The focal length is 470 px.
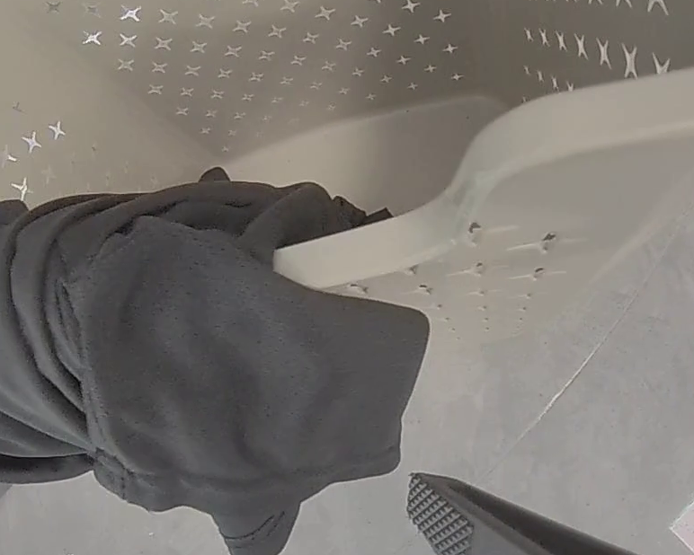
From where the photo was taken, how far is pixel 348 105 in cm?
44.6

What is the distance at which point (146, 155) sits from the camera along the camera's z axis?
398 mm

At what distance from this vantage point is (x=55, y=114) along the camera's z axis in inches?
11.73

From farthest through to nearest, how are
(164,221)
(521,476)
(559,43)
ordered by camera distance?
(521,476), (559,43), (164,221)

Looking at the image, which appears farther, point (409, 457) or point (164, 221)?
point (409, 457)

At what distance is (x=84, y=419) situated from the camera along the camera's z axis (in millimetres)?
123

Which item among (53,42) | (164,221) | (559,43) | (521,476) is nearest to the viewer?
(164,221)

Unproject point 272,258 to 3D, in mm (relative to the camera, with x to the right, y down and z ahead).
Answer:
(-17, -5, 110)

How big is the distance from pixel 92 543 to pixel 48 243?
1.700 ft

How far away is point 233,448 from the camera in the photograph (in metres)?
0.124

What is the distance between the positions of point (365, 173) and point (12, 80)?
32.6 centimetres

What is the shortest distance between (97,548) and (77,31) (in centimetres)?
54.9

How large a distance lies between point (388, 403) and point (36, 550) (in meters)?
0.618

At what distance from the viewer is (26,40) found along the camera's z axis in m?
0.259

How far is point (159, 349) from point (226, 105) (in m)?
0.358

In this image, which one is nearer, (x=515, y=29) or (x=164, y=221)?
(x=164, y=221)

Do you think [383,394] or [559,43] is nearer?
[383,394]

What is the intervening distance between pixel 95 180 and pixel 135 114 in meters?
0.076

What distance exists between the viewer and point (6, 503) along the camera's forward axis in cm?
50.4

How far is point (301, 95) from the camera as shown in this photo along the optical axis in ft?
1.375

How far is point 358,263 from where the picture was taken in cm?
10.6

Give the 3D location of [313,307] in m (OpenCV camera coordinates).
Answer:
(-0.008, 0.007, 0.110)

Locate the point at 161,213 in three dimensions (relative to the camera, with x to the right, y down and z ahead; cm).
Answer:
(-5.2, -1.9, 12.6)
